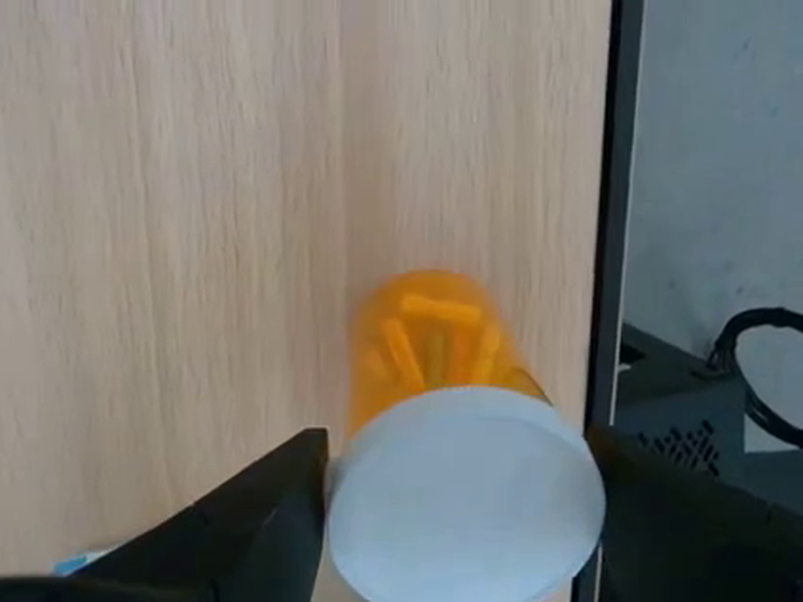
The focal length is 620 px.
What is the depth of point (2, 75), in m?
0.13
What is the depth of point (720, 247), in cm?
111.7
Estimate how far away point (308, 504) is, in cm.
8.8
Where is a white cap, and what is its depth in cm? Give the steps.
Pixel: (466, 502)
Edge pixels: (331, 506), (604, 506)
Size in the image = 604 - 331 = 273 px
Physical size ≈ 4.3 cm
Distance from the camera = focal length · physical size / size in the image = 620 · 4.3 / 273 = 9.8 cm
